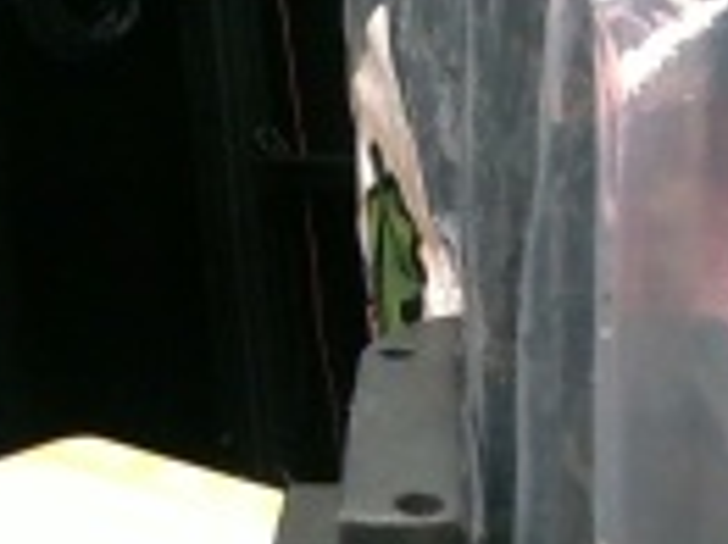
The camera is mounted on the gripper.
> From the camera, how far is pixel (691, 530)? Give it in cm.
6.8
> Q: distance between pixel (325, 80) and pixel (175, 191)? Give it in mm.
245
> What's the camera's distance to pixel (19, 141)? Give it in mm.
1445
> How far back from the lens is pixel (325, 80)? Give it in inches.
61.1
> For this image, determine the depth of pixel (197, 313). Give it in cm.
165.5
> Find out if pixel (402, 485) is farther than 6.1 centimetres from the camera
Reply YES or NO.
YES
